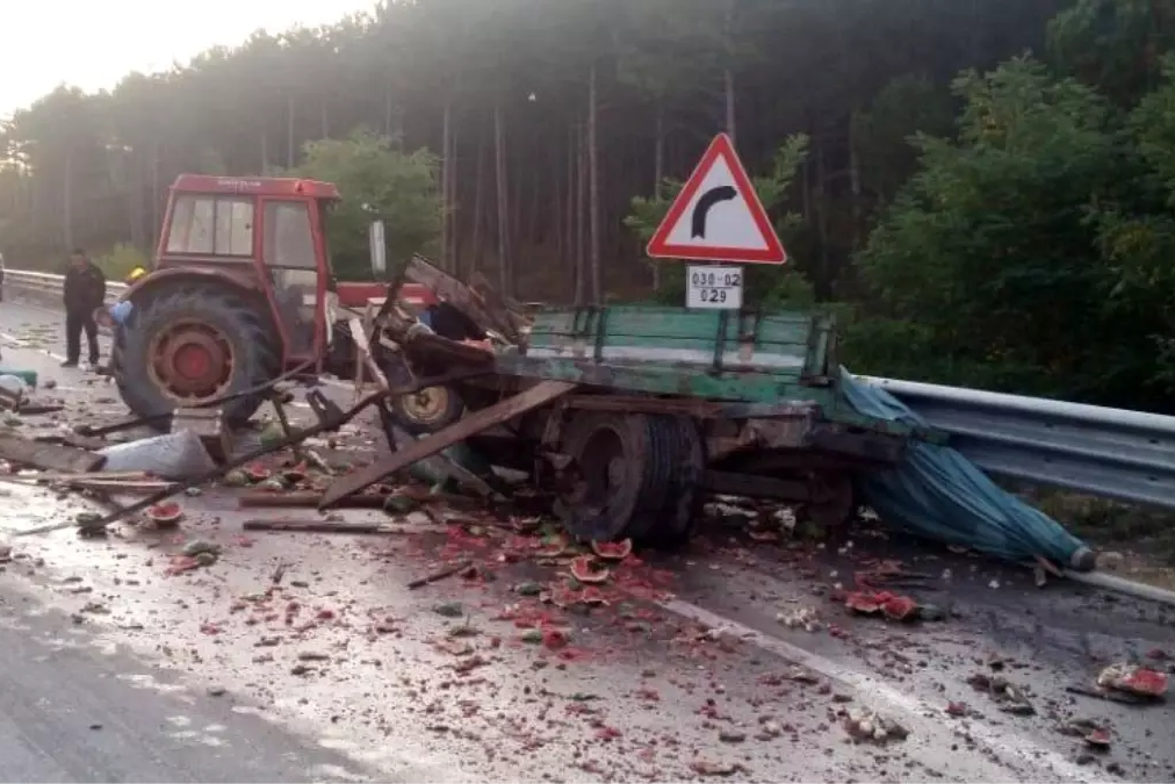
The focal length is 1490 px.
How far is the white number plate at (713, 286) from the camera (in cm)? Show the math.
Endpoints: (685, 286), (743, 286)
Real size ≈ 35.1 cm
Apparent size = 743 - 685 = 58 px
Depth = focal length * real size / apparent size = 1490 * 35.1 / 58 = 901.7 cm
